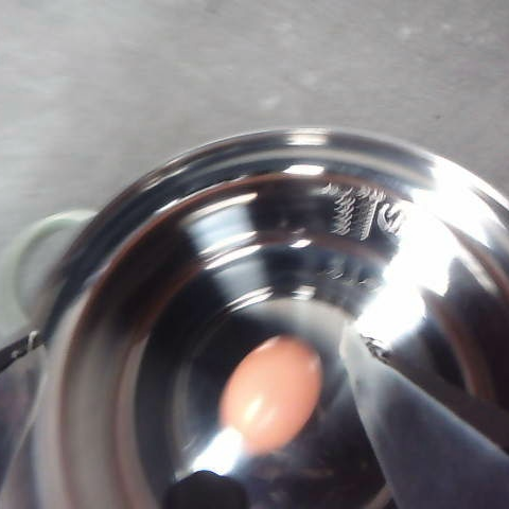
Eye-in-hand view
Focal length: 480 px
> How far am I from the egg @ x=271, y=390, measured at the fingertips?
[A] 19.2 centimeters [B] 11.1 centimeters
B
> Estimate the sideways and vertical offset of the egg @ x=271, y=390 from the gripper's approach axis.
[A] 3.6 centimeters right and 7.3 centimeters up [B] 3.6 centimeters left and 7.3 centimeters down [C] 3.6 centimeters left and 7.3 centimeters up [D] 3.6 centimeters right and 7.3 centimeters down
D
